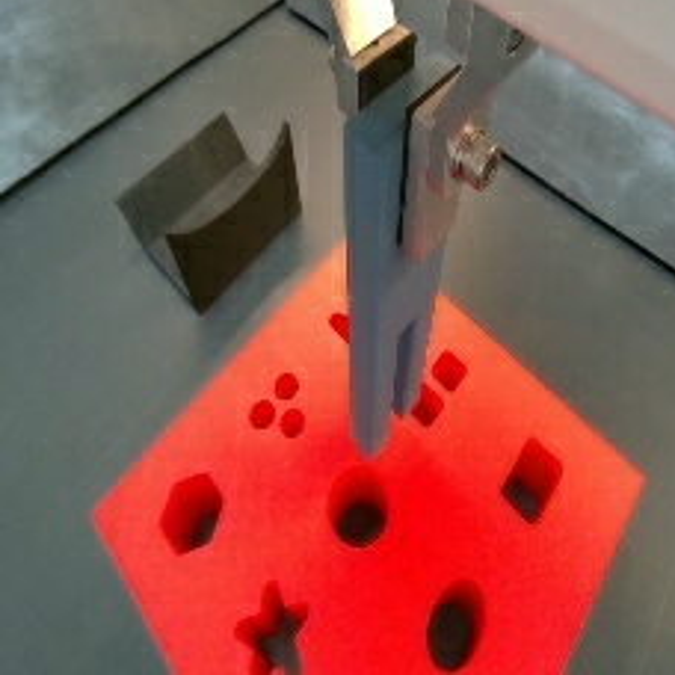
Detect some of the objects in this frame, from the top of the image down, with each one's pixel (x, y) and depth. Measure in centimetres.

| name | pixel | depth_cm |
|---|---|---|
| dark gray curved block | [205, 211] | 43.2 |
| red shape sorter board | [487, 531] | 25.6 |

